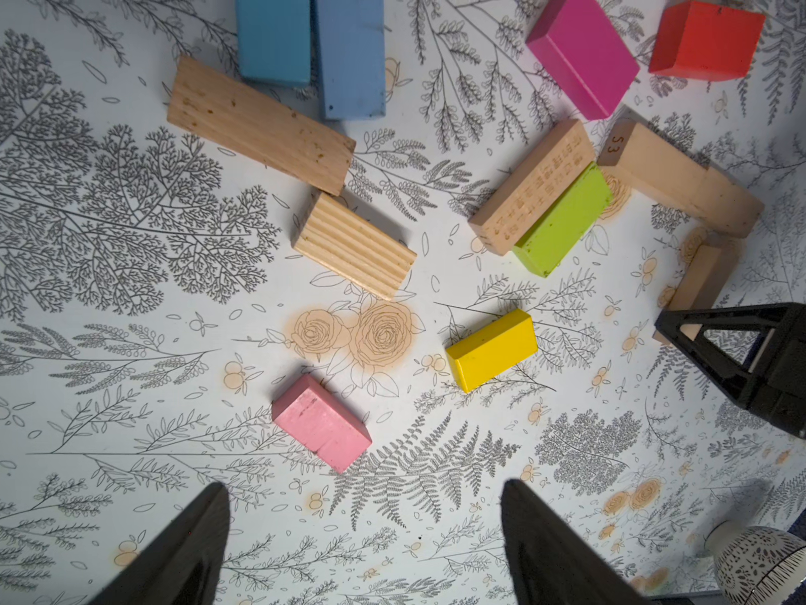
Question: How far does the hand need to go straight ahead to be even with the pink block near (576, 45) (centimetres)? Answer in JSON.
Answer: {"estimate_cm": 14.2}

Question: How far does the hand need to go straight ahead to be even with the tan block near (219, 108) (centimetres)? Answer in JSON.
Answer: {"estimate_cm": 9.3}

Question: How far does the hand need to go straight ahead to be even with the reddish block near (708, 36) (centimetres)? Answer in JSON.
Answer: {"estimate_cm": 16.7}

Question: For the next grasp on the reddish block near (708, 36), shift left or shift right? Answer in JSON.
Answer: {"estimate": "right"}

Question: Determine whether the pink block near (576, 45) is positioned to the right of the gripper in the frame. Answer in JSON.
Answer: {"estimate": true}

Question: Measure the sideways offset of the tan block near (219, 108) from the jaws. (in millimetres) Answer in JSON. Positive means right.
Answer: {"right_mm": -57}

